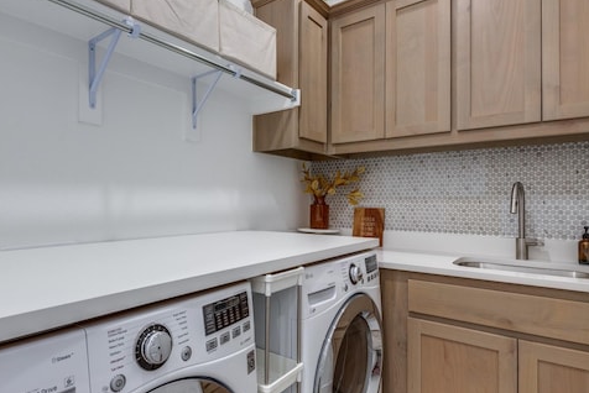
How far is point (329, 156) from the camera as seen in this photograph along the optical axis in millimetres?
2444

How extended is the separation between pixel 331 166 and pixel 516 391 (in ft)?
5.30

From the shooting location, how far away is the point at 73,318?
0.56m

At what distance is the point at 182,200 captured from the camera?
1661 mm

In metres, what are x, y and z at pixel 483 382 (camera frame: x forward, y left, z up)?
(1.53, -0.75, -0.74)

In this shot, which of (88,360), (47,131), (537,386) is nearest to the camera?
(88,360)

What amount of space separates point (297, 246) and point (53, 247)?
2.72 feet

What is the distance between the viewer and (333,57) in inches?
89.4

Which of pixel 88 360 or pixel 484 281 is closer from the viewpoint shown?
pixel 88 360

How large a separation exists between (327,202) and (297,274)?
154cm

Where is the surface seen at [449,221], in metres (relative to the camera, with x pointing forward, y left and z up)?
(2.19, -0.88, -0.15)

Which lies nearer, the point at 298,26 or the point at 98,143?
the point at 98,143

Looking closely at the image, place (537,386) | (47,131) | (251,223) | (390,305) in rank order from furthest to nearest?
1. (251,223)
2. (390,305)
3. (537,386)
4. (47,131)

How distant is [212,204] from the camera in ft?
5.98

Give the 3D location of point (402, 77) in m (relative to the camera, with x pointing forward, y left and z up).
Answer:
(2.04, -0.57, 0.64)

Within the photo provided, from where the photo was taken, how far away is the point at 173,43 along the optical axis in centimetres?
131

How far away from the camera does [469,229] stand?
7.00 feet

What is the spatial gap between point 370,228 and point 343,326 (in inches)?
40.2

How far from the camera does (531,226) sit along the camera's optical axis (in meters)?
1.98

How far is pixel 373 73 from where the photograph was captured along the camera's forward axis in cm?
214

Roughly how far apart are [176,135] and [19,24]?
0.69 meters

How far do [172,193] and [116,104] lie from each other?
17.3 inches

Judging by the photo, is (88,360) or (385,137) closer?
(88,360)
